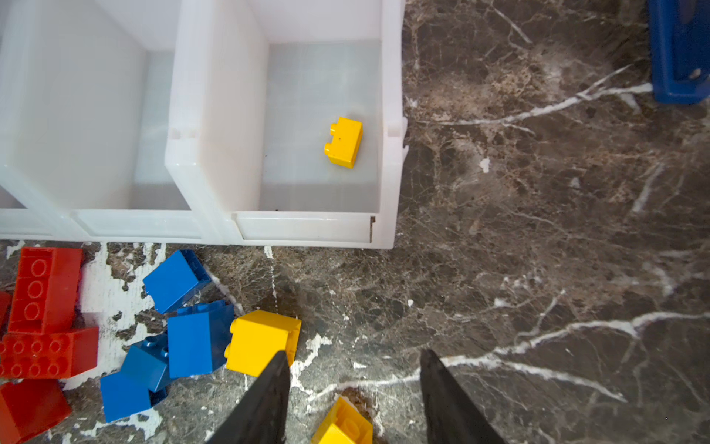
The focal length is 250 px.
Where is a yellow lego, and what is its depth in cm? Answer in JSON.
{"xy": [346, 131], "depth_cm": 19.5}
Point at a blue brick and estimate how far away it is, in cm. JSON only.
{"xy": [198, 330], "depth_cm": 17.7}
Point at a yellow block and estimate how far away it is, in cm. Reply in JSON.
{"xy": [346, 427], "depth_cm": 16.6}
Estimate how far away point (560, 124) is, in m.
0.199
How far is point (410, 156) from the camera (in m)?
0.207
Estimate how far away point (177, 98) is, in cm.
14.2
